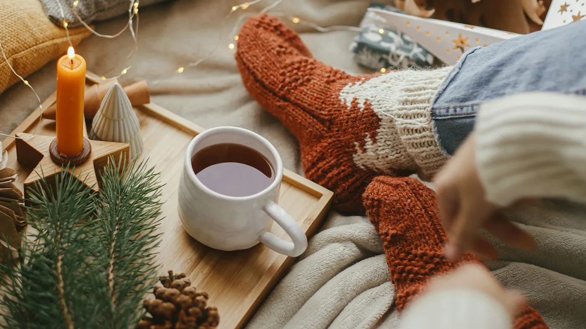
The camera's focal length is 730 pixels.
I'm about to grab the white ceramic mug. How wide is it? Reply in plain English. I'd estimate 0.101 m.
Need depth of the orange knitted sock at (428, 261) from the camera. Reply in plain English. 0.665 m.
